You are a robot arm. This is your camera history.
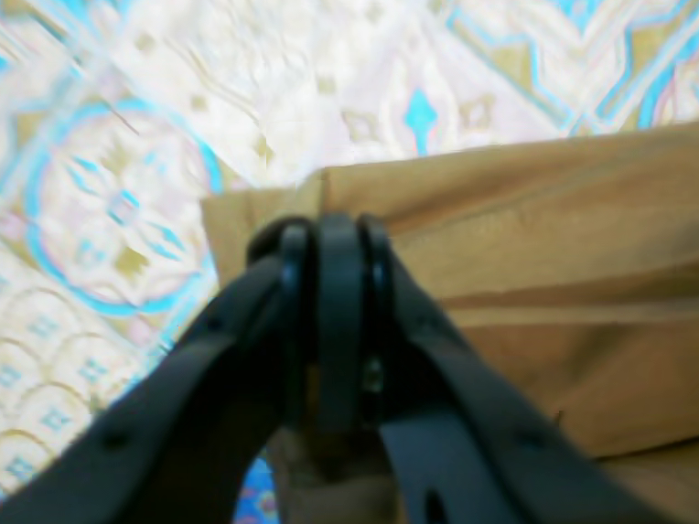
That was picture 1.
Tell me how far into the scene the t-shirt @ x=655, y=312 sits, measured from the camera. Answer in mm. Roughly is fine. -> 171 mm
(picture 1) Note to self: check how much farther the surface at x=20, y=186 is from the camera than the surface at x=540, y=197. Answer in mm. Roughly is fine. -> 35 mm
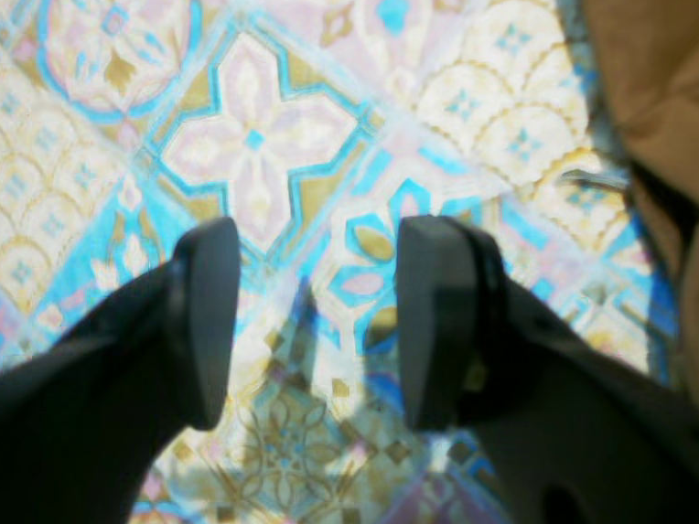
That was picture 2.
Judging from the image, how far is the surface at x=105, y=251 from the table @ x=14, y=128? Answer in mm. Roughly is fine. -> 79 mm
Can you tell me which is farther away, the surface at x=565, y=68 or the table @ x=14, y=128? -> the table @ x=14, y=128
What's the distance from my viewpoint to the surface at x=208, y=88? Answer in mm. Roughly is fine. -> 216 mm
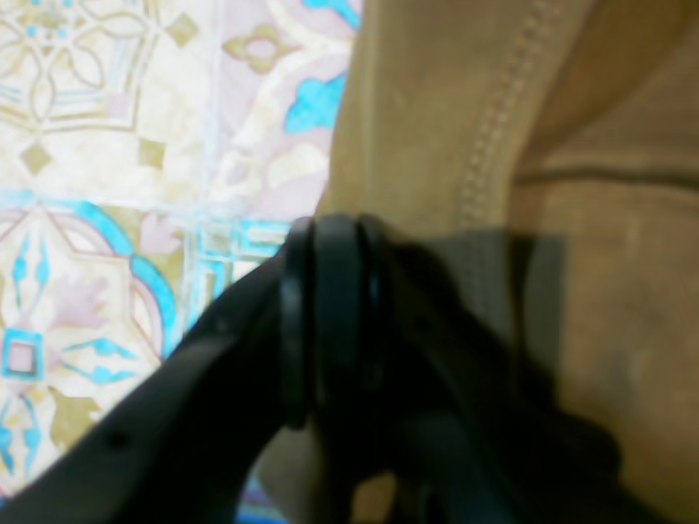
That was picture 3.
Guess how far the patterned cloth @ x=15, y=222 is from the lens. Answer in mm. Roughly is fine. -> 135 mm
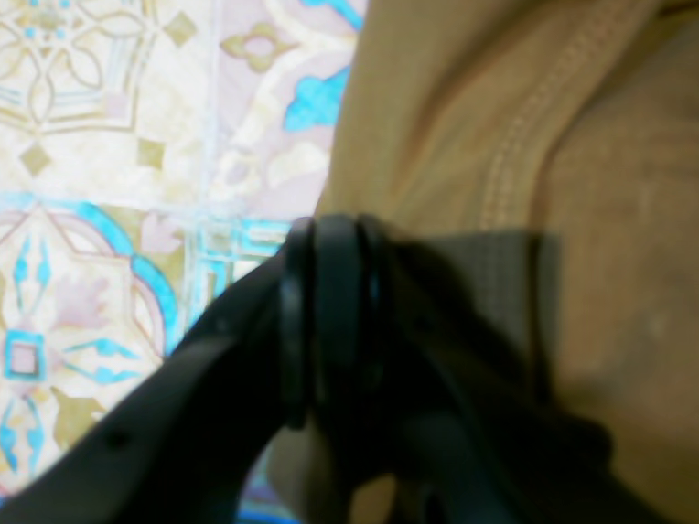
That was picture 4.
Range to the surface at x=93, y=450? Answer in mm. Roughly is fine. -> 59 mm
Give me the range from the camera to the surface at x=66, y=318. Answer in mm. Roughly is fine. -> 132 mm
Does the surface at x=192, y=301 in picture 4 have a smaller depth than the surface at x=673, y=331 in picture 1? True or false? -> true
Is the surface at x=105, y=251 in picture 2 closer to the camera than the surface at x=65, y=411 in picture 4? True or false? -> false
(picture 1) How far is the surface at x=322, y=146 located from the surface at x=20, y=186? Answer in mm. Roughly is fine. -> 130 mm
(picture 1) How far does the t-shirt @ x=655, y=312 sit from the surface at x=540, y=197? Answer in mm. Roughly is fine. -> 55 mm
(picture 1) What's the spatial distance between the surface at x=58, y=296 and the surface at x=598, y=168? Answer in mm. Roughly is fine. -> 217 mm
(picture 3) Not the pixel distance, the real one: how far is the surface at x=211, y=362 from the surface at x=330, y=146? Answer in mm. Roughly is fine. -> 75 mm
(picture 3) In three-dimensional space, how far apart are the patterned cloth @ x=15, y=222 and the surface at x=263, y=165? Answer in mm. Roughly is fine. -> 71 mm
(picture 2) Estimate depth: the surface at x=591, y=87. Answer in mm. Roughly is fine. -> 183 mm
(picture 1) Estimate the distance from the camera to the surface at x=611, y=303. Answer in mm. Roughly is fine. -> 173 mm
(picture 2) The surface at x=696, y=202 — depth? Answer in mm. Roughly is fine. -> 162 mm
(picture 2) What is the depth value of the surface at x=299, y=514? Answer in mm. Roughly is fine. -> 200 mm
